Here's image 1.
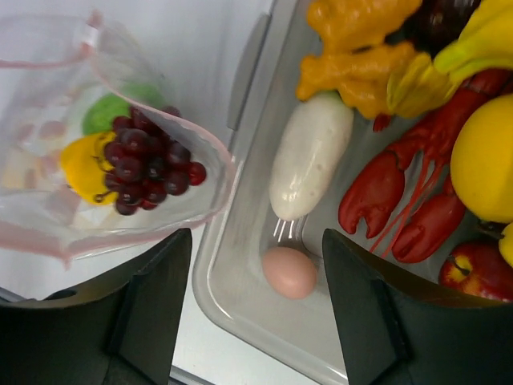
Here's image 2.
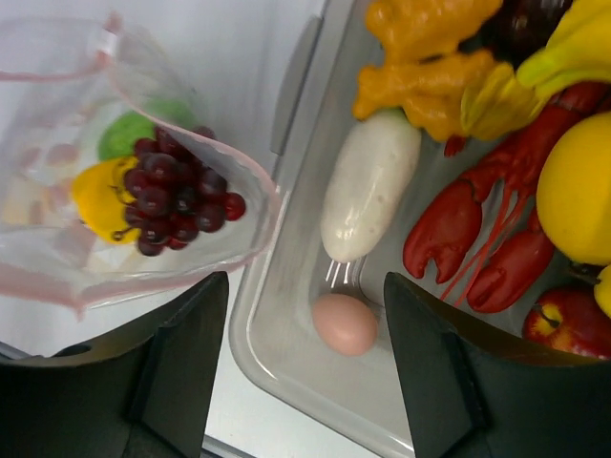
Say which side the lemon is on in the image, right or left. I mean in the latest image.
right
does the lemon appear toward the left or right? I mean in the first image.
right
